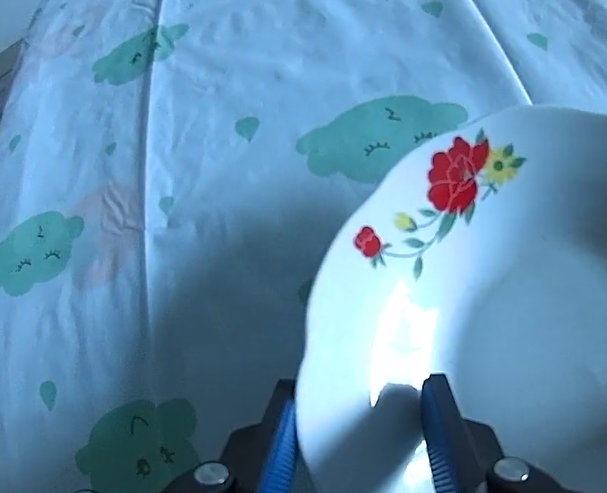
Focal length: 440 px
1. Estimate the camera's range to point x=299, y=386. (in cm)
The camera is 10.7 cm from point x=299, y=386.
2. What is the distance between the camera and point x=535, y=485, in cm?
Close to 6.4 cm.
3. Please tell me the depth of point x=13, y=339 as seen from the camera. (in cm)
The camera is 18.6 cm from point x=13, y=339.
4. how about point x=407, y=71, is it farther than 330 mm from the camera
no
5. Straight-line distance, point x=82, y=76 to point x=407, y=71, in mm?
It's about 203 mm.
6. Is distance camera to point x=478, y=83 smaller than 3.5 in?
no
